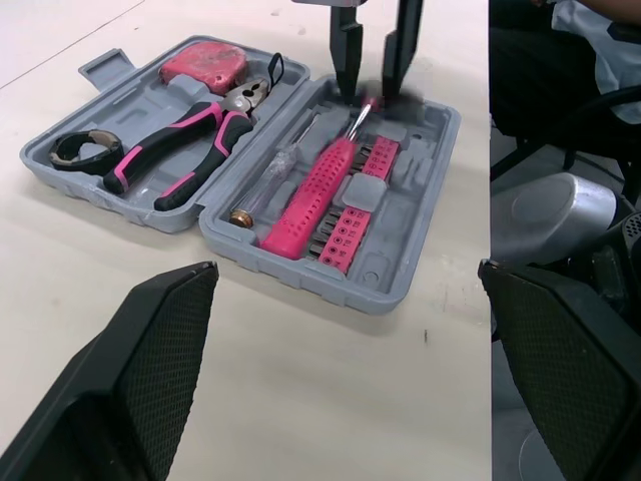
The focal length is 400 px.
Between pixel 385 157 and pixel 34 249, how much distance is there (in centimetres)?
21.7

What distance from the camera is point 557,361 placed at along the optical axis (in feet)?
0.233

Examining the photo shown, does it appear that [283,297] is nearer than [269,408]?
No

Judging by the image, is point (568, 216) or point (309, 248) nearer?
point (309, 248)

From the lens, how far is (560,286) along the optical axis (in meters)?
0.073

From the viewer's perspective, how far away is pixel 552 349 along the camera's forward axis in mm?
72

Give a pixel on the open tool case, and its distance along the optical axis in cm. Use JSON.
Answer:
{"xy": [396, 281], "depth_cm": 19.5}

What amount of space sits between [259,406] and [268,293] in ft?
0.190

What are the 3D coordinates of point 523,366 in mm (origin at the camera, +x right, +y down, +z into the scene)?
(43, 26, 82)

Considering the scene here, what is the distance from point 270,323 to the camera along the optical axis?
0.196m

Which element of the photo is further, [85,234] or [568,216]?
[568,216]

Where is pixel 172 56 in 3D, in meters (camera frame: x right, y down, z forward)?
(-0.126, -0.158, 0.326)

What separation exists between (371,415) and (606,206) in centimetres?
30.7

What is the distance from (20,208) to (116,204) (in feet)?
0.217

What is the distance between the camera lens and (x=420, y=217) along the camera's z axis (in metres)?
0.226

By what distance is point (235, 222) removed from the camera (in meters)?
0.220

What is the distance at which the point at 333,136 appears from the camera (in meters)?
0.278

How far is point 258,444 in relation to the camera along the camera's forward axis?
0.163 meters
